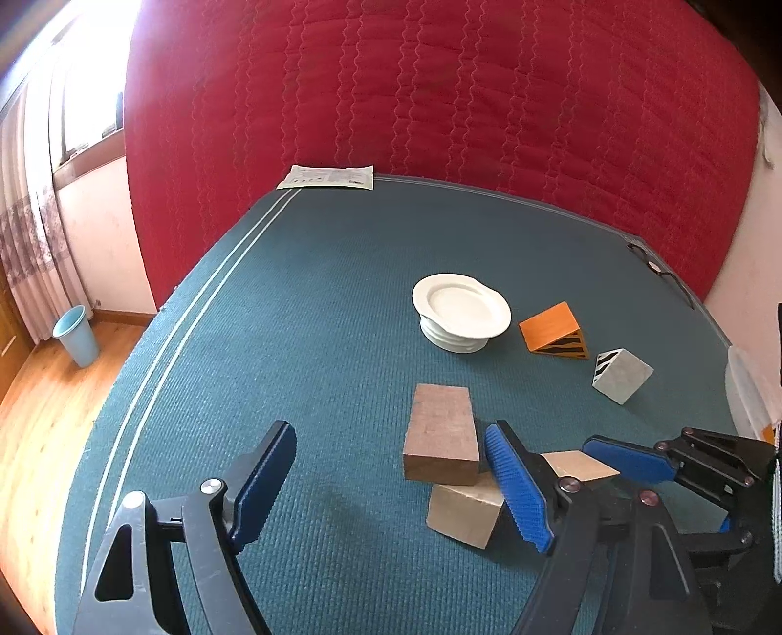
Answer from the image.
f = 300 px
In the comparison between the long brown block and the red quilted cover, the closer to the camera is the long brown block.
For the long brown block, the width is 1 inch.
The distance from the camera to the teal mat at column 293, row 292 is 9 inches.
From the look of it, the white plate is 8 inches from the camera.
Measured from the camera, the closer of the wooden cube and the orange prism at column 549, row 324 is the wooden cube.
